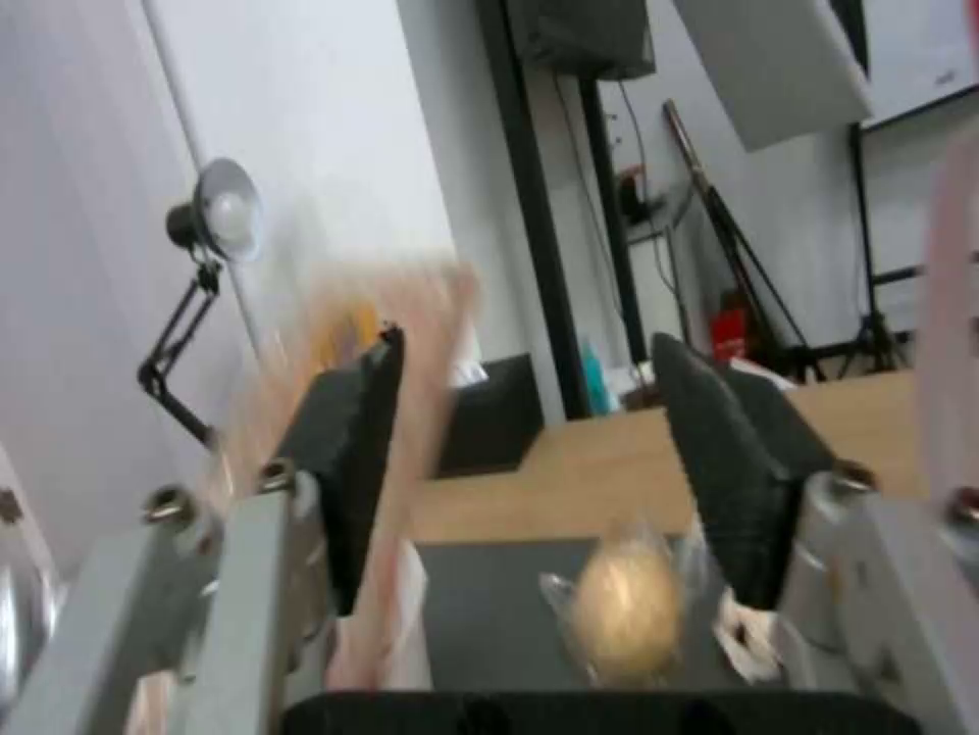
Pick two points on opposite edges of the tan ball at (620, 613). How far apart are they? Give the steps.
True size ≈ 7.7 cm
Edge pixels: (571, 617), (680, 610)
Size in the image = √((680 − 571)² + (617 − 610)²) = 109 px
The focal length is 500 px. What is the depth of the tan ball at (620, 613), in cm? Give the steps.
Distance from the camera = focal length × true size ÷ size in the image = 500 × 7.7 ÷ 109 = 35.3 cm
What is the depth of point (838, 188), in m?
2.40
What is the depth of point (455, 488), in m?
0.71
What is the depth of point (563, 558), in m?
0.49
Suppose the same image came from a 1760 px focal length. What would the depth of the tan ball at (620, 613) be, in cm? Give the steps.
Distance from the camera = focal length × true size ÷ size in the image = 1760 × 7.7 ÷ 109 = 124.3 cm
